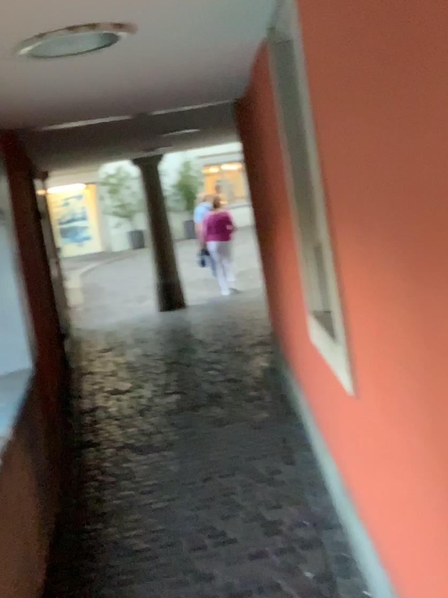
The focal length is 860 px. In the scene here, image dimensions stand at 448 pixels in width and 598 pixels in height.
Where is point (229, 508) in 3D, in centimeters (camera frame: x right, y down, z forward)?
(2, 92, 385)

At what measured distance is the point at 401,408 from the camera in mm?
1813

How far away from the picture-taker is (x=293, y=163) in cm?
306

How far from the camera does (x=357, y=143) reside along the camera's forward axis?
176 centimetres

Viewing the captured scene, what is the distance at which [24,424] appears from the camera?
12.7ft

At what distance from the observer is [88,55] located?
3.07 m

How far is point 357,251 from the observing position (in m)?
1.97

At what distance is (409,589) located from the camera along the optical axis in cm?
209

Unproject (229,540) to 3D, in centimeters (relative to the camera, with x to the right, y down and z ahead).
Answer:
(2, 96, 350)

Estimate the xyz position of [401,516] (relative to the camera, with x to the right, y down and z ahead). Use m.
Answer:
(0.40, 0.49, 1.99)

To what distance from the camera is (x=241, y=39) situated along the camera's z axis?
3322 mm

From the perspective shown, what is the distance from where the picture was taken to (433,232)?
4.62ft
